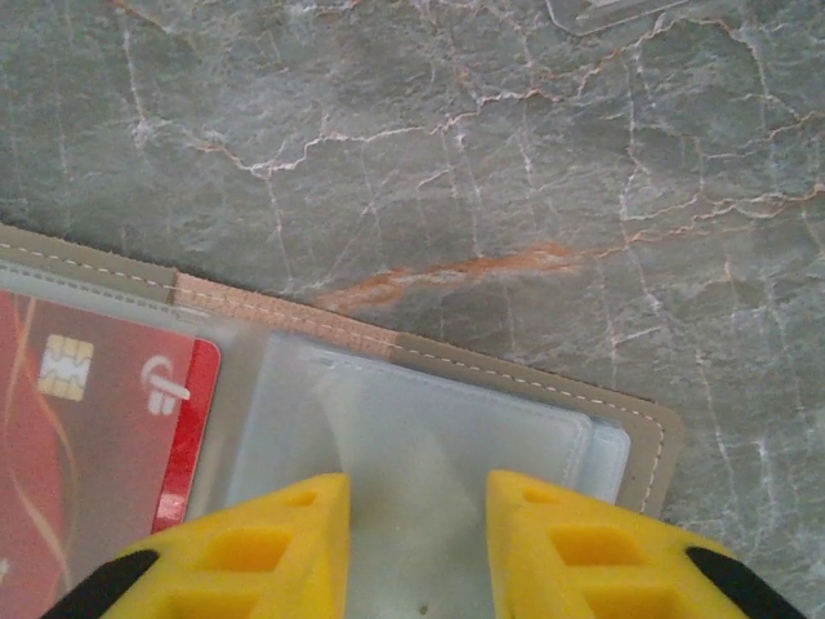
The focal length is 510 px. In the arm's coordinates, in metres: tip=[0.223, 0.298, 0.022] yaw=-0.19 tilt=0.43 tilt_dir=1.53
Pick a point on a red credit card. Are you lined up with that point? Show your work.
Red credit card: pixel (107, 396)
Going straight down, the gripper lands at: (422, 480)
Gap right in the image ≈ -0.059 m
Gap up in the image ≈ 0.018 m
Image right, in the arm's axes = (cos(yaw), sin(yaw)) = (cos(-0.19), sin(-0.19)) = (0.982, -0.189)
Image up, in the arm's axes = (-sin(yaw), cos(yaw)) = (0.189, 0.982)
Move = gap right × image right + gap up × image up = -0.059 × (0.982, -0.189) + 0.018 × (0.189, 0.982) = (-0.055, 0.029) m
New position = tip + move = (0.223, 0.298) + (-0.055, 0.029) = (0.168, 0.327) m
Length of the move = √((-0.055)² + 0.029²) = 0.062 m
Lined up (within 0.02 m)? 0.062 ≥ 0.02, so no
